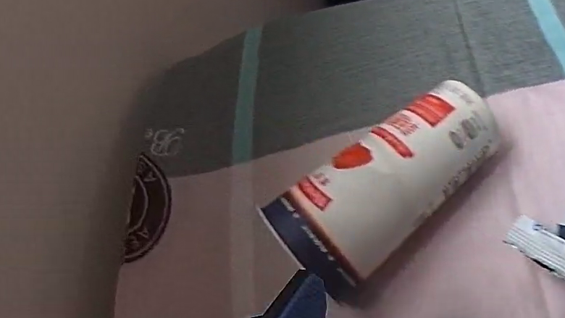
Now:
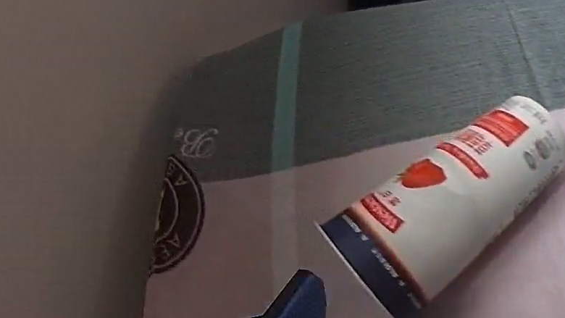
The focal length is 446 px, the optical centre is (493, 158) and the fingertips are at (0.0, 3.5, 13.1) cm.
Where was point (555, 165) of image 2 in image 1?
[485, 145]
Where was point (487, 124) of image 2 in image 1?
[417, 107]
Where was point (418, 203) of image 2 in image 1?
[346, 183]
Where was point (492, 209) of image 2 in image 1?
[418, 188]
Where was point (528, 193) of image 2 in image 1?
[457, 173]
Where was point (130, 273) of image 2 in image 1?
[106, 265]
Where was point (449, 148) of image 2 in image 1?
[379, 131]
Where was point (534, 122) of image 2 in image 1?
[461, 103]
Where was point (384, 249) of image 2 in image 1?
[314, 227]
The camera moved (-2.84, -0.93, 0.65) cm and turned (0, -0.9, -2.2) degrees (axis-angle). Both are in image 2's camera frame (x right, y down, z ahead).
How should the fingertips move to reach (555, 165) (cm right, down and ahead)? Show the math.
In image 1: (485, 145)
Lens distortion: small
Without the rotation = (485, 145) rotated by (0, 0.9, 2.2) degrees = (493, 145)
Parallax in x = 493 − 555 = -62 px
Pixels from centre = 493 − 493 = 0 px
Depth = (focal length × move right − pixels from centre × move ahead) ÷ parallax = (446 × (-2.84) − 0 × 0.65) ÷ (-62) = (-1266.64 − 0) ÷ (-62) = -1266.64 ÷ (-62) = 20.4 cm
Right of the camera = (x − centre x) × depth ÷ focal length = (555 − 493) × 20.4 ÷ 446 = 2.8 cm
Down from the camera = (y − centre y) × depth ÷ focal length = (165 − 158) × 20.4 ÷ 446 = 0.3 cm
From the fingertips = (right, down, depth) − fingertips = (2.8, 0.3, 20.4) − (0.0, 3.5, 13.1) = (2.8, -3.2, 7.3) cm
Is that point where the fingertips would close? no
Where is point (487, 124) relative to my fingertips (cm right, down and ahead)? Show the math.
In image 1: (417, 107)
Lens distortion: small
Without the rotation = (417, 107) rotated by (0, 0.9, 2.2) degrees = (426, 104)
Parallax in x = 426 − 487 = -61 px
Pixels from centre = 426 − 493 = -67 px
Depth = (focal length × move right − pixels from centre × move ahead) ÷ parallax = (446 × (-2.84) − (-67) × 0.65) ÷ (-61) = (-1266.64 − (-43.55)) ÷ (-61) = -1223.09 ÷ (-61) = 20.1 cm
Right of the camera = (x − centre x) × depth ÷ focal length = (487 − 493) × 20.1 ÷ 446 = -0.3 cm
Down from the camera = (y − centre y) × depth ÷ focal length = (124 − 158) × 20.1 ÷ 446 = -1.5 cm
From the fingertips = (right, down, depth) − fingertips = (-0.3, -1.5, 20.1) − (0.0, 3.5, 13.1) = (-0.3, -5.0, 7.0) cm
Is that point where the fingertips would close? no
